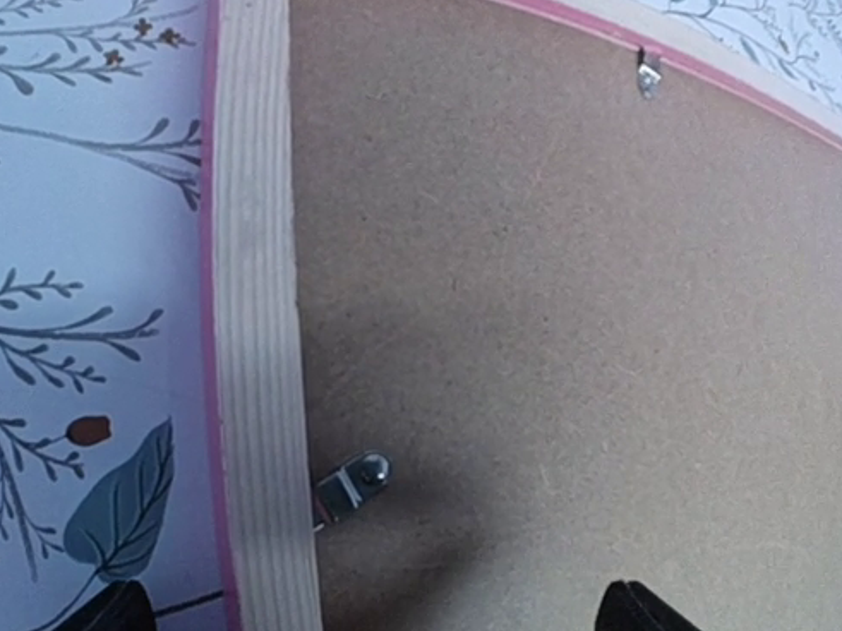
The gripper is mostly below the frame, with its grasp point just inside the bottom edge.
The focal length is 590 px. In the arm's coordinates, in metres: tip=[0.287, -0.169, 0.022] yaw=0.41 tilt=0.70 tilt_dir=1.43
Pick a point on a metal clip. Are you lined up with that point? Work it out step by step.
Metal clip: pixel (362, 477)
Going straight down, the gripper lands at: (335, 587)
Offset right in the picture ~ 0.006 m
Offset up in the picture ~ 0.024 m
Picture right, in the arm's axes = (cos(yaw), sin(yaw)) = (cos(0.41), sin(0.41)) = (0.917, 0.399)
Picture up, in the arm's axes = (-sin(yaw), cos(yaw)) = (-0.399, 0.917)
Move = offset right * picture right + offset up * picture up = 0.006 * (0.917, 0.399) + 0.024 * (-0.399, 0.917) = (-0.004, 0.024) m
New position = tip + move = (0.287, -0.169) + (-0.004, 0.024) = (0.283, -0.145) m
Length of the move = sqrt((-0.004)**2 + 0.024**2) = 0.024 m
Lined up (within 0.02 m)? 0.024 >= 0.02, so no
